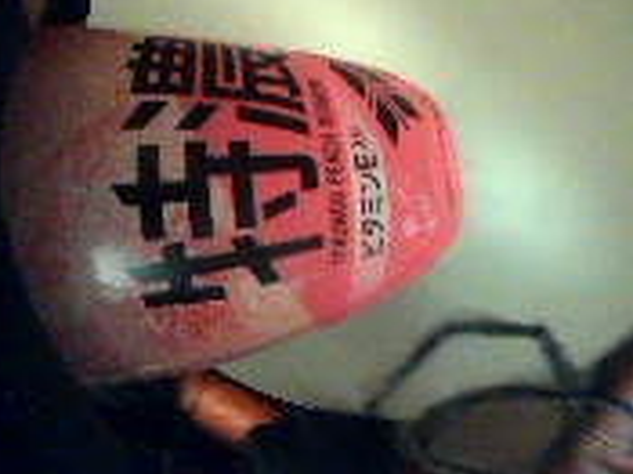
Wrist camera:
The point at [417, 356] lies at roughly 212 millimetres from the camera.
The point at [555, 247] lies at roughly 142 millimetres from the camera.
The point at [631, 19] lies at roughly 55 millimetres from the camera.
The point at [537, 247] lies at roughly 147 millimetres from the camera.
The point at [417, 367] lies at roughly 217 millimetres from the camera.
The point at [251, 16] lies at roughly 164 millimetres from the camera.
